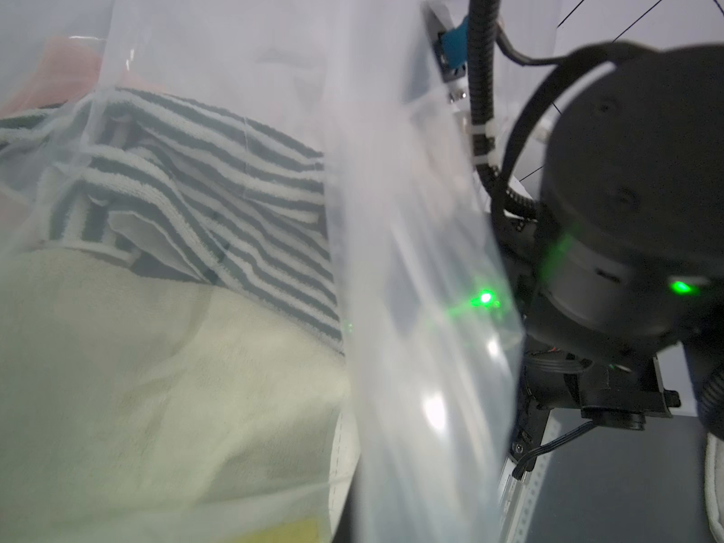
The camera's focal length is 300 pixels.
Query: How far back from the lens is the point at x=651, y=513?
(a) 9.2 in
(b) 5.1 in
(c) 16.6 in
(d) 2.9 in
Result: (c) 16.6 in
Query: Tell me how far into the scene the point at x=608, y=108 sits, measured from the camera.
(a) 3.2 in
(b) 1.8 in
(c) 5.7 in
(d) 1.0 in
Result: (a) 3.2 in
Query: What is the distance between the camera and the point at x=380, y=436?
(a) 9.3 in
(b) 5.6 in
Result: (a) 9.3 in
